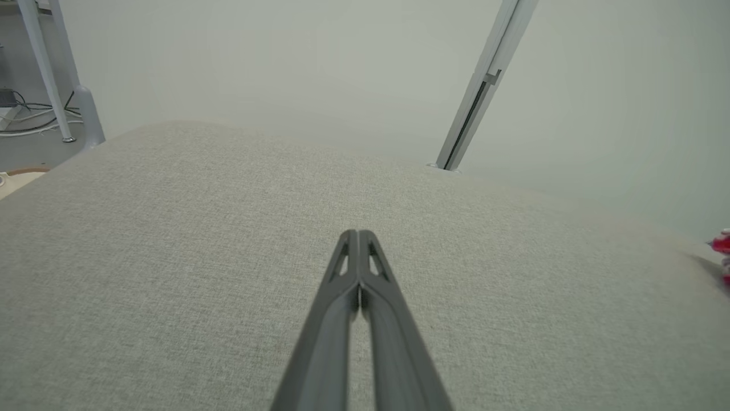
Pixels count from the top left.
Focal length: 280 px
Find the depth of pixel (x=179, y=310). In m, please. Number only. 0.17
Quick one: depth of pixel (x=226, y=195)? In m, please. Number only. 0.27
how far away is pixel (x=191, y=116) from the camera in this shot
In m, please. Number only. 0.74
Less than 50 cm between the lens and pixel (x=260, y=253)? yes
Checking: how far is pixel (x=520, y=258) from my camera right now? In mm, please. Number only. 294
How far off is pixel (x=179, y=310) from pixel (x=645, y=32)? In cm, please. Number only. 99
